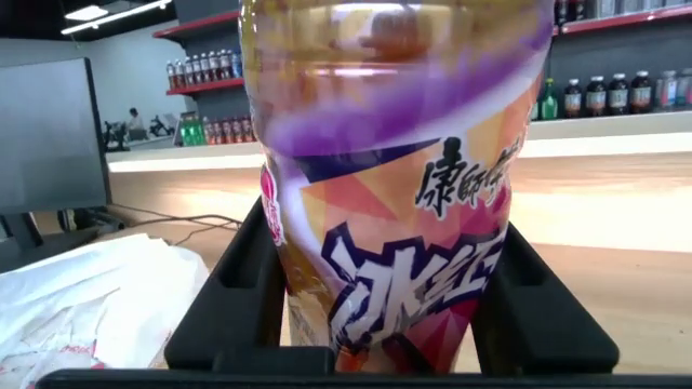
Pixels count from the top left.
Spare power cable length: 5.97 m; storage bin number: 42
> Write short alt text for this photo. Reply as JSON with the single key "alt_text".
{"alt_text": "A colorful labeled bottle between black gripper fingers, with a screen, a white bag and shelves of drinks behind it"}
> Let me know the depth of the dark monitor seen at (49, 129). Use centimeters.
57.8 centimetres
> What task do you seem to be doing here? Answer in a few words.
Gripping a drink bottle
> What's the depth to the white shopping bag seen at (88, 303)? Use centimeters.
43.9 centimetres
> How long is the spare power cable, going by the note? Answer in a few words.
5.97 m
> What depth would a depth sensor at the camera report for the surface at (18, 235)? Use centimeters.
63.5 centimetres
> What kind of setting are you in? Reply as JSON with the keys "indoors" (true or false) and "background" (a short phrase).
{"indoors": true, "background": "shelves lined with bottles"}
